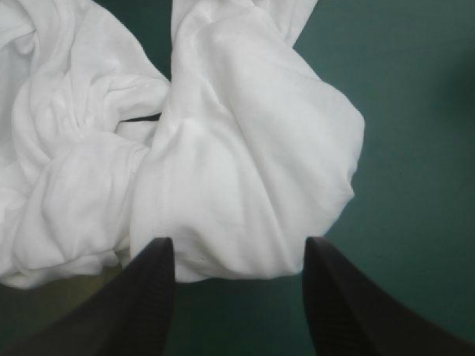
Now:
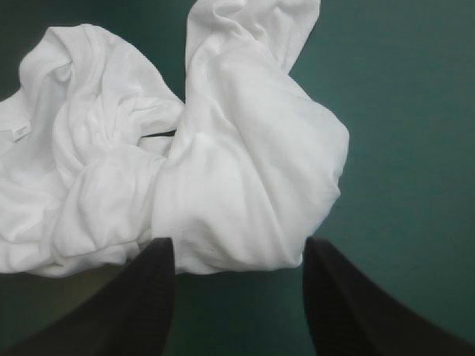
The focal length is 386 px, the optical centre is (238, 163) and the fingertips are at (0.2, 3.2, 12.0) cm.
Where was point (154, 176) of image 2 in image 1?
[134, 172]
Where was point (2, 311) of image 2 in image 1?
out of view
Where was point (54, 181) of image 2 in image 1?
[17, 175]
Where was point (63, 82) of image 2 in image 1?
[25, 55]
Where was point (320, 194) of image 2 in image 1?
[330, 197]
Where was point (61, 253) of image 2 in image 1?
[24, 266]
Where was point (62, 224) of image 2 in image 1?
[24, 231]
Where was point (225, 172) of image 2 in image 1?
[219, 168]
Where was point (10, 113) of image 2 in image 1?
out of view
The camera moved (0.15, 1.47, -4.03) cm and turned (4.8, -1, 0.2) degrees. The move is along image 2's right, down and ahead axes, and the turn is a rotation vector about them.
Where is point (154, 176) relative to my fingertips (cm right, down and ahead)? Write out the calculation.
Match in image 1: (134, 172)
Lens distortion: small
Corrected for the turn = (134, 172) rotated by (-4.8, 1, -0.2) degrees = (141, 205)
Parallax in y = 205 - 176 = 29 px
Pixels from centre = 205 - 163 = 42 px
Depth = (focal length * move down - pixels from centre * move ahead) / parallax = (386 * 1.47 - 42 * (-4.03)) / 29 = (567.42 - (-169.26)) / 29 = 736.68 / 29 = 25.4 cm
Right of the camera = (x - centre x) * depth / focal length = (154 - 238) * 25.4 / 386 = -5.5 cm
Down from the camera = (y - centre y) * depth / focal length = (176 - 163) * 25.4 / 386 = 0.9 cm
From the fingertips = (right, down, depth) - fingertips = (-5.5, 0.9, 25.4) - (0.2, 3.2, 12.0) = (-5.7, -2.3, 13.4) cm
Between the fingers? no
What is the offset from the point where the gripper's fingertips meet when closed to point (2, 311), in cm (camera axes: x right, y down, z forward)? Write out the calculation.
Match in image 1: out of view, so can't triangulate
Estimated depth ≈ 28.9 cm
Right of the camera ≈ -17.4 cm
Down from the camera ≈ 11.0 cm
From the fingertips = (right, down, depth) - fingertips = (-17.4, 11.0, 28.9) - (0.2, 3.2, 12.0) = (-17.6, 7.8, 16.9) cm
Between the fingers? no
